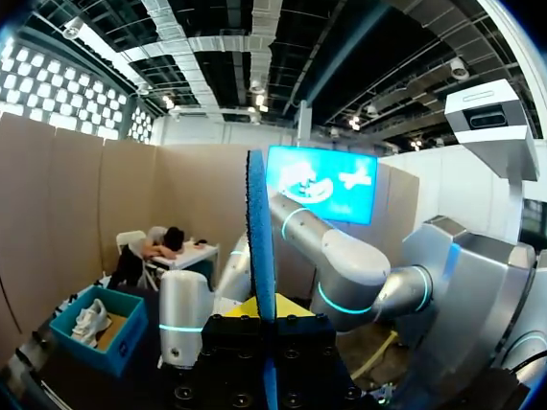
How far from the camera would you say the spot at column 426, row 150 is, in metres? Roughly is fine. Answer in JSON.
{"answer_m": 2.41}
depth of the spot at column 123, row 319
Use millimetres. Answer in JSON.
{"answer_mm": 621}
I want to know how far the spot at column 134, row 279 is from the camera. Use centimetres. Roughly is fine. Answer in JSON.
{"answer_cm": 167}
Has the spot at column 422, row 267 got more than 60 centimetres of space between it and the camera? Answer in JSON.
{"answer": false}
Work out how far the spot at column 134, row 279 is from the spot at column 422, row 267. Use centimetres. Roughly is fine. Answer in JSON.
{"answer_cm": 232}
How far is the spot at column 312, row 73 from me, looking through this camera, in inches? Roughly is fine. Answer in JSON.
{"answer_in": 182}
